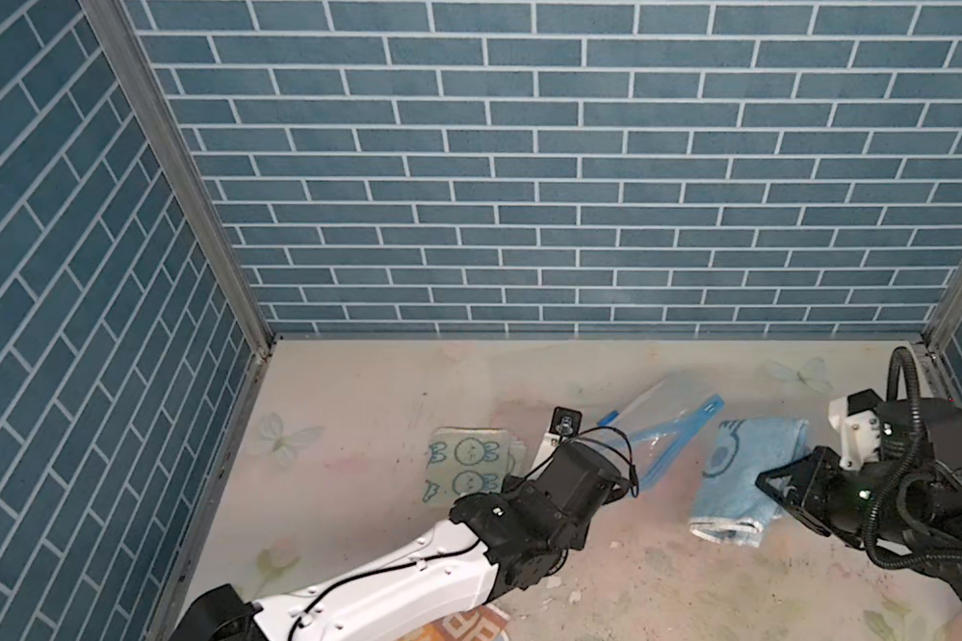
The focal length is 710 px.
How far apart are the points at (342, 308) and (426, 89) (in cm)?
44.4
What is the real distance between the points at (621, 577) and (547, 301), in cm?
49.7
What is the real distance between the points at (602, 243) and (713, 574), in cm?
52.7
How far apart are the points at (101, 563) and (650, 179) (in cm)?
87.5
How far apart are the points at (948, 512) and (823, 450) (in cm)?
12.4
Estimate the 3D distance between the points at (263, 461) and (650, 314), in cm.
67.1
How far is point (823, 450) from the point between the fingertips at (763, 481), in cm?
11.3
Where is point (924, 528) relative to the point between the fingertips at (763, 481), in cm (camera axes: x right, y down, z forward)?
7.1, 1.3, -20.6
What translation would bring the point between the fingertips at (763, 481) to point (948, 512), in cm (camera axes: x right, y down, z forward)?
9.2, 0.1, -19.9
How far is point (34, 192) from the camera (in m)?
0.74
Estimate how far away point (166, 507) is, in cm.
98.3
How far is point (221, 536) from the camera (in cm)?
100.2
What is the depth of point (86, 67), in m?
0.83
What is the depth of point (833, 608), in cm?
92.7
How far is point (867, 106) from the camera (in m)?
0.95
